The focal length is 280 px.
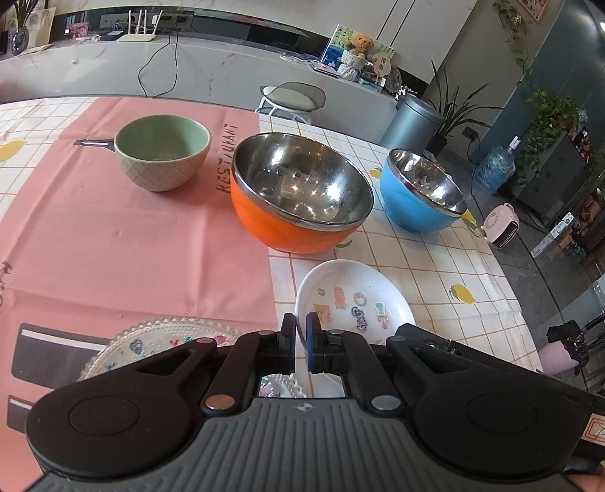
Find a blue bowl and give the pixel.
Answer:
[422, 193]

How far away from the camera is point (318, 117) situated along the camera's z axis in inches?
54.62

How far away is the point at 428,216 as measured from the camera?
11.76 inches

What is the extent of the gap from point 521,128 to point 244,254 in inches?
103.75

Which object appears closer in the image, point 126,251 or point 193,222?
point 126,251

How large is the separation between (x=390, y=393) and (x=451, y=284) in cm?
30.3

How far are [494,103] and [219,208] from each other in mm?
2315

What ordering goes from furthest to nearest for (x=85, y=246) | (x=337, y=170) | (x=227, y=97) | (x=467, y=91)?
1. (x=467, y=91)
2. (x=227, y=97)
3. (x=337, y=170)
4. (x=85, y=246)

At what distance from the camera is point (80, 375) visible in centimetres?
12.8

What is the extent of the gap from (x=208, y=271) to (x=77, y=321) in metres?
0.113

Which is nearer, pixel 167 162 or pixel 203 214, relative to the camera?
pixel 167 162

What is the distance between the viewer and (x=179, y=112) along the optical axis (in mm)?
355

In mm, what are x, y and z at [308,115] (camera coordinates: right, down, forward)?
(26, -621, 1174)

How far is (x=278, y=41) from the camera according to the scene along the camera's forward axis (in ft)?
4.053

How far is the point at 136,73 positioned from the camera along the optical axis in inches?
39.35

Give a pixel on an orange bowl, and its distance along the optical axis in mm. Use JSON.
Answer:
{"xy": [303, 197], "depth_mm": 258}

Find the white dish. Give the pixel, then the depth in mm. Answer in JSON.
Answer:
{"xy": [354, 299], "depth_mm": 198}

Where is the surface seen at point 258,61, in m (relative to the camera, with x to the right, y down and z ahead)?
(-0.210, -0.909, 1.103)

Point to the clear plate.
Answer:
(159, 341)

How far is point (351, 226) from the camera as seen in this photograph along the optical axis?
0.208m

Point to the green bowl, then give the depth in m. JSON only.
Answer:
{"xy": [163, 151], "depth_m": 0.260}

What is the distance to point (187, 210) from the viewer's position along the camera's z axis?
247 mm
